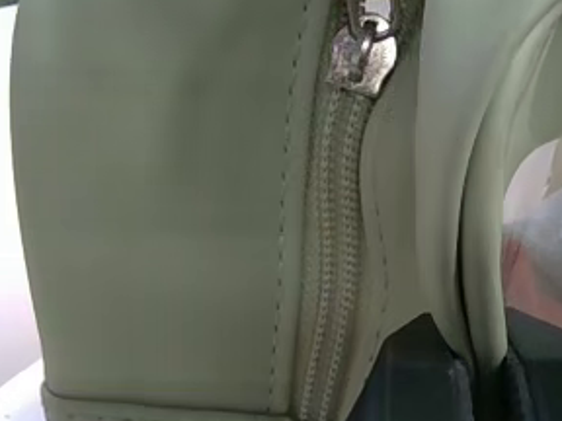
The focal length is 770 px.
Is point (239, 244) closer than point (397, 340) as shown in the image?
No

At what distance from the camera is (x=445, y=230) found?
0.260 feet

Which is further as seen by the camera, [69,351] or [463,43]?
[69,351]

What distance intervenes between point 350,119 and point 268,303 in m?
0.03

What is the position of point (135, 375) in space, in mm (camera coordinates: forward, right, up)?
(125, -23, -26)

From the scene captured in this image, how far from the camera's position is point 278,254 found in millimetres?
111

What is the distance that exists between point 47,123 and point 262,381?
48 mm

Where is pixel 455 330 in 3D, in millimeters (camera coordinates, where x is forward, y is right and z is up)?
(82, 19, -13)

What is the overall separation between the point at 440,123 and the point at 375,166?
0.02m

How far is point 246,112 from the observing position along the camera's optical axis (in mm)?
105

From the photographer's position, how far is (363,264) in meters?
0.11

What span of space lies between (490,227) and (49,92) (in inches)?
2.57

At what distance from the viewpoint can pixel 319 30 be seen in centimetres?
9.9

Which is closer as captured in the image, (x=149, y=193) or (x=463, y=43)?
(x=463, y=43)

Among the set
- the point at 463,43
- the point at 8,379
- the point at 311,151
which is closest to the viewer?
the point at 463,43

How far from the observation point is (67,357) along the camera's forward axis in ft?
0.42

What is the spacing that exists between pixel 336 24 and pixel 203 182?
2.9 cm

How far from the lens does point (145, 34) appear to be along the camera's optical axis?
10.6 centimetres

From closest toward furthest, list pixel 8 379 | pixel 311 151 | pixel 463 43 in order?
pixel 463 43, pixel 311 151, pixel 8 379

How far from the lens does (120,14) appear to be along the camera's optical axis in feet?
0.35

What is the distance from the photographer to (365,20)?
9.7 centimetres

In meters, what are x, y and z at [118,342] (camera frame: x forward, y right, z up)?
(0.124, -0.025, -0.021)
